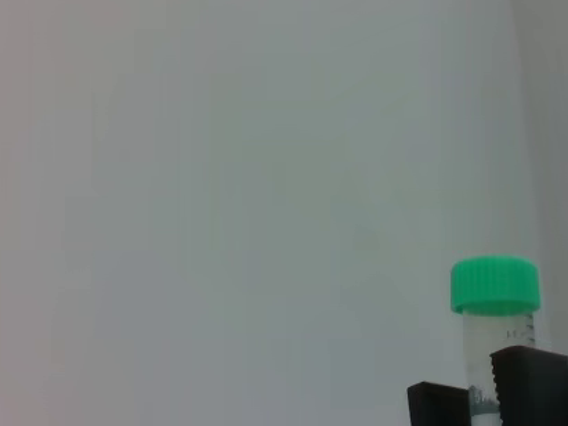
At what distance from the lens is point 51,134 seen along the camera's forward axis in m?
0.45

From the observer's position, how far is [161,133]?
1.609 ft

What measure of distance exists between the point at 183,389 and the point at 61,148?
0.14m

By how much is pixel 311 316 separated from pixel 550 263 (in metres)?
0.27

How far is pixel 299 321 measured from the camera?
519mm

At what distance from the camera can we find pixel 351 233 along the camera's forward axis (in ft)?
1.87

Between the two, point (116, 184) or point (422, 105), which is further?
point (422, 105)

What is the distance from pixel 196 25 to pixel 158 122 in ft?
0.26

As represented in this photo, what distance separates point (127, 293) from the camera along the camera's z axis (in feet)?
1.47

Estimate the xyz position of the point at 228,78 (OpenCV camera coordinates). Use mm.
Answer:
(-35, -85, 536)

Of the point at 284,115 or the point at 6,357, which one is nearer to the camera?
the point at 6,357

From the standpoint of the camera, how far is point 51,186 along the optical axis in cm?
43.8

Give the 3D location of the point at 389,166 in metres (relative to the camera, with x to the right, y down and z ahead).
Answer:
(0.077, -0.034, 0.614)

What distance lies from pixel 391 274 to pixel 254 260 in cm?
12.0

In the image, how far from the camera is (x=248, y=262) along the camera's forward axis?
1.661ft

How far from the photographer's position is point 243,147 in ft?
1.73
